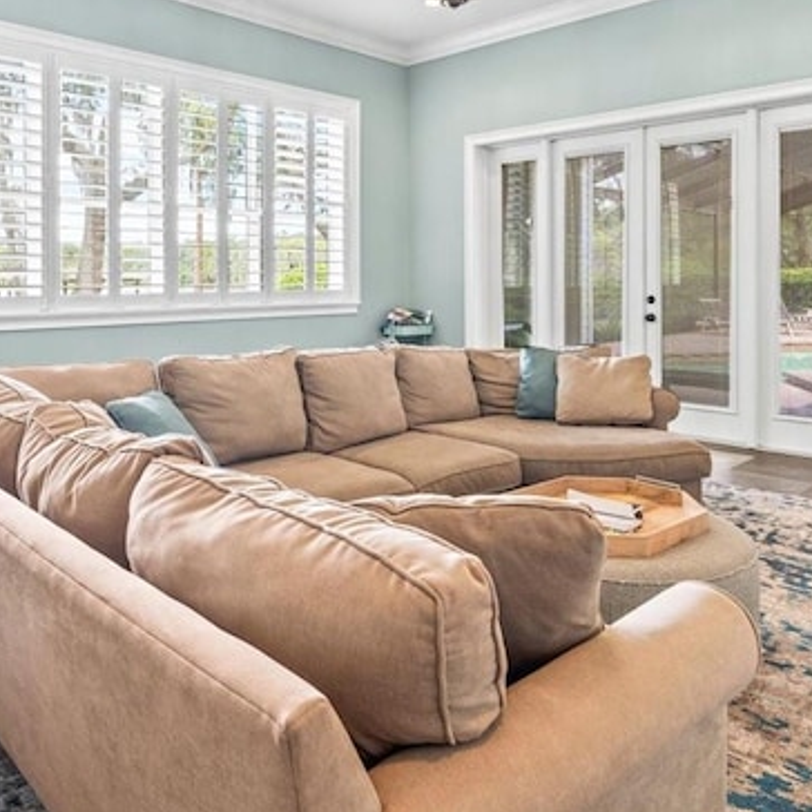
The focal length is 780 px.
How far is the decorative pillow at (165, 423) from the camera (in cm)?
249.4
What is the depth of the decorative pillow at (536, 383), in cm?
376.8
